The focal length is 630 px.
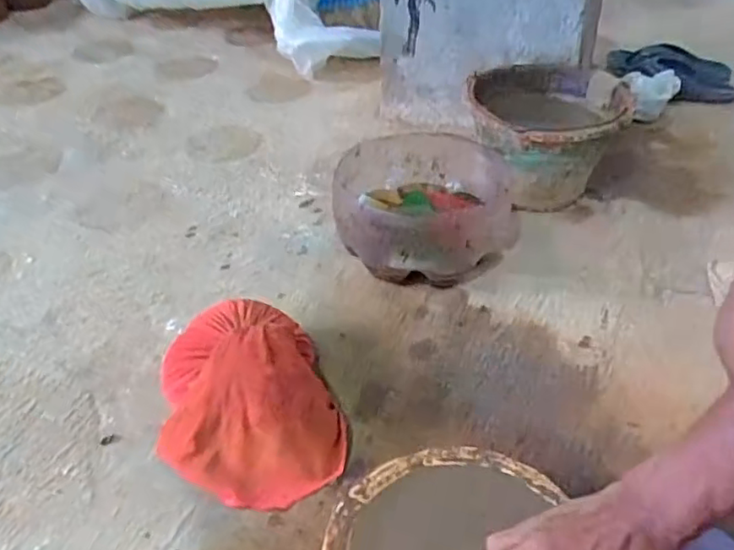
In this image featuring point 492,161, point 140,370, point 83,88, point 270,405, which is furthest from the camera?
point 83,88

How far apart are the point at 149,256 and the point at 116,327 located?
0.511 feet

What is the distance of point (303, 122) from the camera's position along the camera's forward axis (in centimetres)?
123.5

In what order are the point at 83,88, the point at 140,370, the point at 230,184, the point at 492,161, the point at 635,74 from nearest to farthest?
1. the point at 140,370
2. the point at 492,161
3. the point at 230,184
4. the point at 635,74
5. the point at 83,88

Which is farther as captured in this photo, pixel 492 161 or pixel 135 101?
pixel 135 101

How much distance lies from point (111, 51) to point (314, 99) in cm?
62.4

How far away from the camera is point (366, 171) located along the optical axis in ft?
3.152

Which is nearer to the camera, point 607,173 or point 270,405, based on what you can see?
point 270,405

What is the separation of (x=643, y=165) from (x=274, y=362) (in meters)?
0.813

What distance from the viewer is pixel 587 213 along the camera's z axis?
980 mm

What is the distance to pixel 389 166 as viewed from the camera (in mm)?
966

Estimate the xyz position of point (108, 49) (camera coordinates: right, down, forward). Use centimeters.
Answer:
(-64.9, -56.6, 156.9)

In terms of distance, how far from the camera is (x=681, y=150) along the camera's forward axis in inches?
44.76

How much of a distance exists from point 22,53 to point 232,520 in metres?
1.463

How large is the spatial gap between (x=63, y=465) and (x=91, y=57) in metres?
1.221

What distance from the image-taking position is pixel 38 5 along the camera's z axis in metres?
1.846

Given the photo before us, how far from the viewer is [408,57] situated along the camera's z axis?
118.0cm

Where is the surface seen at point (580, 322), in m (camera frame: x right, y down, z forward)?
(0.271, 0.060, 0.795)

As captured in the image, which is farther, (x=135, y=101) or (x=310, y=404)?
(x=135, y=101)

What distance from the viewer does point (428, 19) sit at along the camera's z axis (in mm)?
1121

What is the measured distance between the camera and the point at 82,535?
1.909 ft

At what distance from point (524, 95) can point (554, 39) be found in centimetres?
12.0

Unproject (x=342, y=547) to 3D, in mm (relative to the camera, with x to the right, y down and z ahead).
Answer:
(-21, 228, 523)
